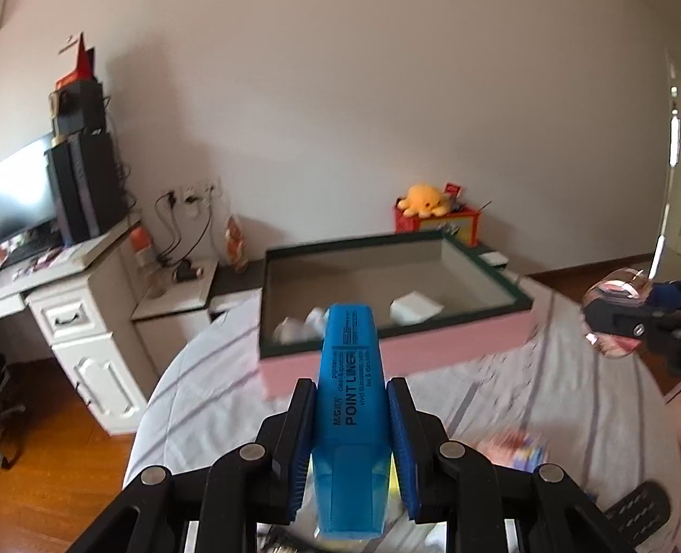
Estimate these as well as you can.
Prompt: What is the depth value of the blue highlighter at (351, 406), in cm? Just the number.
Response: 10.0

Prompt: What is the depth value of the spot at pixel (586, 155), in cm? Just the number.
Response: 154.7

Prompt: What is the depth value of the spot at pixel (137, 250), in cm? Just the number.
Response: 99.8

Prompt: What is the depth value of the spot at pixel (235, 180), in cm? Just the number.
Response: 126.4

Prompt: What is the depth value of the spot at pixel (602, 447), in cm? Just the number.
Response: 18.5

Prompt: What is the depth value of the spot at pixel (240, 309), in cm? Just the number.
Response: 43.9

